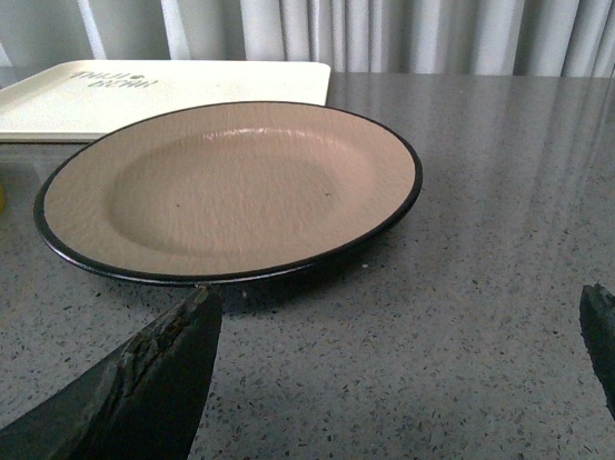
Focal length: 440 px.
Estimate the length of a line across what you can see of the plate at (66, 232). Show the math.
Actual size ≈ 21.2 cm
Opposite edges: (34, 206), (421, 179)
Size in the image = √((421 − 34)² + (206 − 179)²) = 388 px
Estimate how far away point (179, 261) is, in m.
0.212
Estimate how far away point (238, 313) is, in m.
0.234
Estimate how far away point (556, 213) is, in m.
0.330
